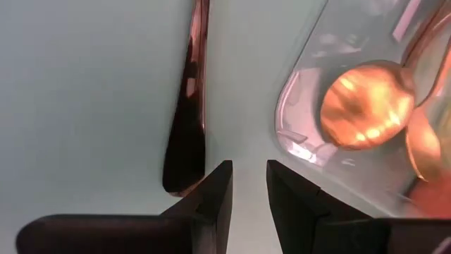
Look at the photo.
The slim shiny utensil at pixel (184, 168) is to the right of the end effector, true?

No.

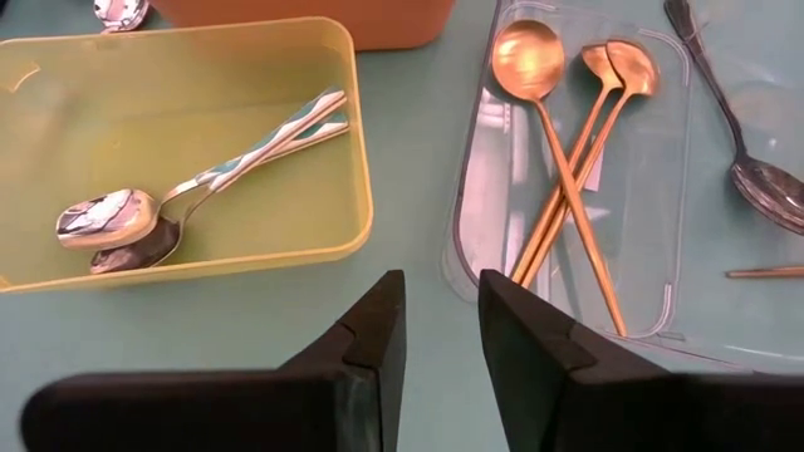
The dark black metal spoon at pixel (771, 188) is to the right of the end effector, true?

Yes.

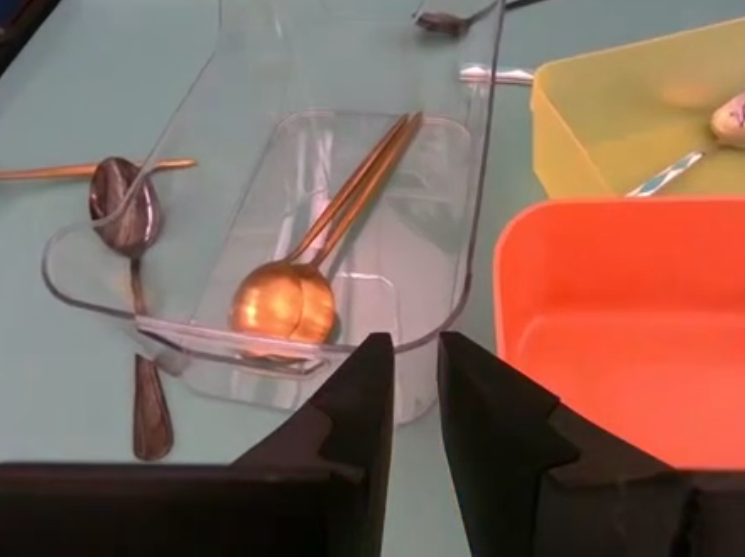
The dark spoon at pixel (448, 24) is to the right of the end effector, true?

Yes.

